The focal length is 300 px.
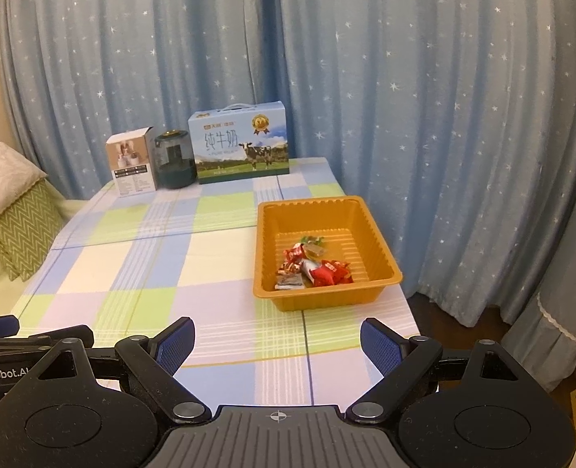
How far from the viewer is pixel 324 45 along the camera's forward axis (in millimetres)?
851

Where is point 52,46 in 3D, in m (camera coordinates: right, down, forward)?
(-1.126, -0.936, 0.937)

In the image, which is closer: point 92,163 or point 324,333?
point 324,333

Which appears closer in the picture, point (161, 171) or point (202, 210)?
point (202, 210)

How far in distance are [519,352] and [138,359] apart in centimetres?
143.1

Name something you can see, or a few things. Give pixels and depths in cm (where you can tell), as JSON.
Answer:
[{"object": "orange tray", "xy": [376, 235], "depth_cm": 51.5}, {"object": "snacks", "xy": [311, 271]}]

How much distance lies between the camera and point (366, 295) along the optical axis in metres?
0.45

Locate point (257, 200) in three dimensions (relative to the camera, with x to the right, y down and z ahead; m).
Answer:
(-0.077, -0.087, 0.779)

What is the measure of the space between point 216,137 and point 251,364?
0.64 meters

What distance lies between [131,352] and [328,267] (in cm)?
39.9

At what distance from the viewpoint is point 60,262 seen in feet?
1.97

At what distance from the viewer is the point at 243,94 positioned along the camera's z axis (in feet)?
3.02

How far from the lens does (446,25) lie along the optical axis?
71.9 cm

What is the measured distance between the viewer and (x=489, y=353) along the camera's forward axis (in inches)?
2.85

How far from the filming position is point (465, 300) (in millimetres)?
1210

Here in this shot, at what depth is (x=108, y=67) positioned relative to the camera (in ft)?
3.25

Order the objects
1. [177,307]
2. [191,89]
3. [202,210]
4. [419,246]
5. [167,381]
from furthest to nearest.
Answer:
[419,246]
[191,89]
[202,210]
[177,307]
[167,381]

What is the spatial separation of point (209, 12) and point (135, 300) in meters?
0.98
